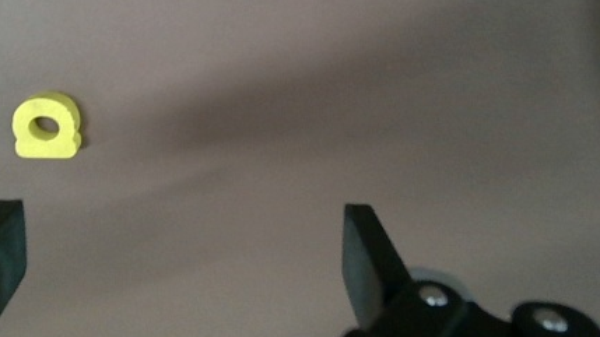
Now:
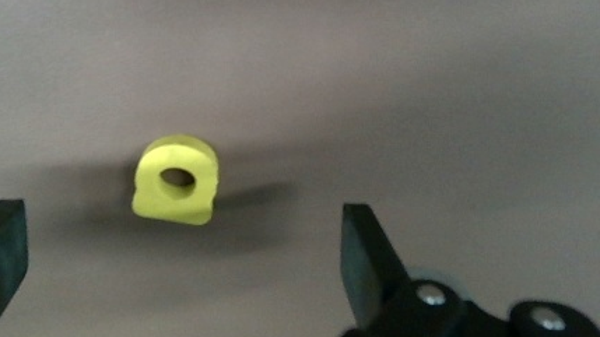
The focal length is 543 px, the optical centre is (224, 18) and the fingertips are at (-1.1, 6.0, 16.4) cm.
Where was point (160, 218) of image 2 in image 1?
[36, 157]
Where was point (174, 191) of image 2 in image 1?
[44, 134]
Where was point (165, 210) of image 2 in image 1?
[40, 150]
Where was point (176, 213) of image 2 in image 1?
[49, 151]
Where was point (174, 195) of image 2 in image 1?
[44, 137]
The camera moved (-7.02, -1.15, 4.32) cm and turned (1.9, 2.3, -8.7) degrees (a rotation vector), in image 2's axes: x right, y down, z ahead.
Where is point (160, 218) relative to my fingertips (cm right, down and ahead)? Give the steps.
Match in image 1: (36, 157)
Lens distortion: small
With the camera's turn undone = (36, 157) rotated by (-1.9, -2.3, 8.7) degrees = (-11, 146)
Parallax in x = -11 − 160 = -171 px
Pixels from centre = -11 − 224 = -235 px
Depth = (focal length × move right − pixels from centre × move ahead) ÷ parallax = (543 × (-7.02) − (-235) × 4.32) ÷ (-171) = (-3811.86 − (-1015.2)) ÷ (-171) = -2796.66 ÷ (-171) = 16.4 cm
Right of the camera = (x − centre x) × depth ÷ focal length = (160 − 224) × 16.4 ÷ 543 = -1.9 cm
Down from the camera = (y − centre y) × depth ÷ focal length = (218 − 18) × 16.4 ÷ 543 = 6.0 cm
From the fingertips = (right, down, depth) − fingertips = (-1.9, 6.0, 16.4) − (-1.1, 6.0, 16.4) = (-0.8, 0.0, 0.0) cm
Would the fingertips close on that exact spot? yes
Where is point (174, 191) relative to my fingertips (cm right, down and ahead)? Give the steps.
Match in image 1: (44, 134)
Lens distortion: small
With the camera's turn undone = (44, 134) rotated by (-1.9, -2.3, 8.7) degrees = (1, 124)
Parallax in x = 1 − 174 = -173 px
Pixels from centre = 1 − 224 = -223 px
Depth = (focal length × move right − pixels from centre × move ahead) ÷ parallax = (543 × (-7.02) − (-223) × 4.32) ÷ (-173) = (-3811.86 − (-963.36)) ÷ (-173) = -2848.5 ÷ (-173) = 16.5 cm
Right of the camera = (x − centre x) × depth ÷ focal length = (174 − 224) × 16.5 ÷ 543 = -1.5 cm
Down from the camera = (y − centre y) × depth ÷ focal length = (191 − 18) × 16.5 ÷ 543 = 5.3 cm
From the fingertips = (right, down, depth) − fingertips = (-1.5, 5.3, 16.5) − (-1.1, 6.0, 16.4) = (-0.4, -0.7, 0.1) cm
Would the fingertips close on that exact spot? yes
